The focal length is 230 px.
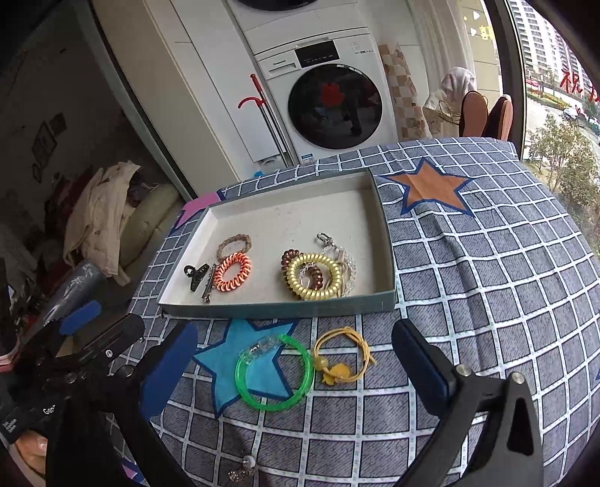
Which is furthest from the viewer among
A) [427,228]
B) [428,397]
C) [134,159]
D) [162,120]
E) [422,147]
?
[134,159]

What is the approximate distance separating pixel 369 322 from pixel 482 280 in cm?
12.6

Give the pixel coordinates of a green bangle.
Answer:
(275, 371)

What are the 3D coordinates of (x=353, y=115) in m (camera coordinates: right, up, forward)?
(0.316, 0.736, 1.021)

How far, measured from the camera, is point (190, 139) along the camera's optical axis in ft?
2.926

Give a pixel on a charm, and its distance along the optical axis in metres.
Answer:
(343, 356), 0.184 metres

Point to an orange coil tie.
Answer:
[232,272]

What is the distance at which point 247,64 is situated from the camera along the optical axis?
859mm

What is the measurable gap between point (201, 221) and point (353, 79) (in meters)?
1.064

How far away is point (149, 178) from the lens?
108.1cm

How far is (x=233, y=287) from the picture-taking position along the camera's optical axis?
276 millimetres

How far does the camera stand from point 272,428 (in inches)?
6.24

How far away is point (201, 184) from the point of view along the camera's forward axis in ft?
3.552

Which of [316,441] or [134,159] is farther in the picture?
[134,159]

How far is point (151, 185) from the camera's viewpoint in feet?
3.540

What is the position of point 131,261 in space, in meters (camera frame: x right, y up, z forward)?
(-0.815, -0.029, 0.952)

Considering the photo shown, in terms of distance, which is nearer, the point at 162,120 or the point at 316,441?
the point at 316,441

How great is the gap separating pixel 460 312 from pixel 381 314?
78mm

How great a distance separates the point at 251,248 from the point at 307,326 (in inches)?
5.92

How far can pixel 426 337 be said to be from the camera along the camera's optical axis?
0.163 metres

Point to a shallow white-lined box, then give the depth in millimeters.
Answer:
[284, 307], 208 millimeters

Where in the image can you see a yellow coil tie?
(314, 277)
